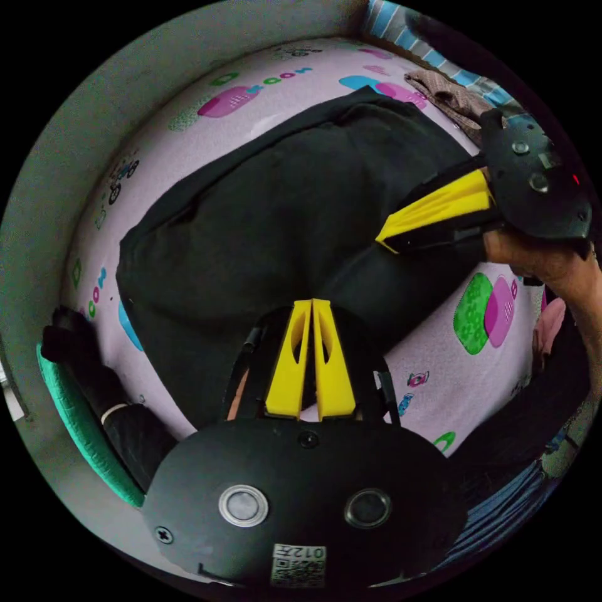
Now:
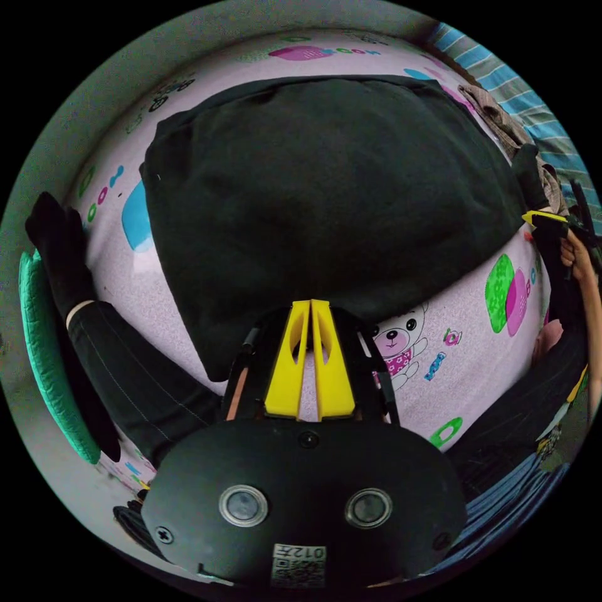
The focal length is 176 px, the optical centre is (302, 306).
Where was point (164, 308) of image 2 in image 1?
hidden
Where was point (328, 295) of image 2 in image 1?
hidden
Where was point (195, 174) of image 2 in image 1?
[162, 305]
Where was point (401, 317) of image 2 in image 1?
hidden
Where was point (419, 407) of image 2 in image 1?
hidden
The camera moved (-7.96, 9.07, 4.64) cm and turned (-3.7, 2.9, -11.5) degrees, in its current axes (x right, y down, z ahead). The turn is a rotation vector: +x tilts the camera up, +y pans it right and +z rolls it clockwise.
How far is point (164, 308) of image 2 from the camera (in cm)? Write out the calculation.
In image 1: hidden, so can't triangulate
Depth by eye: about 20.7 cm
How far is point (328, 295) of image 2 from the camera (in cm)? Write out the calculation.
In image 1: hidden, so can't triangulate
Depth by eye: about 17.2 cm
